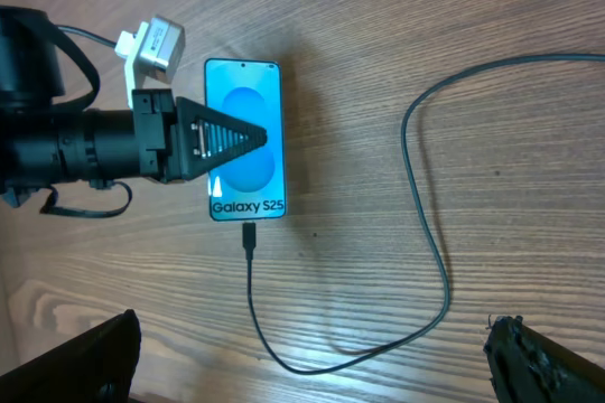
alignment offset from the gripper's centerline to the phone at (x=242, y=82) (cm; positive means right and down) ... -6.7, -3.2
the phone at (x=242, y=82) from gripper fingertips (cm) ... 27.8
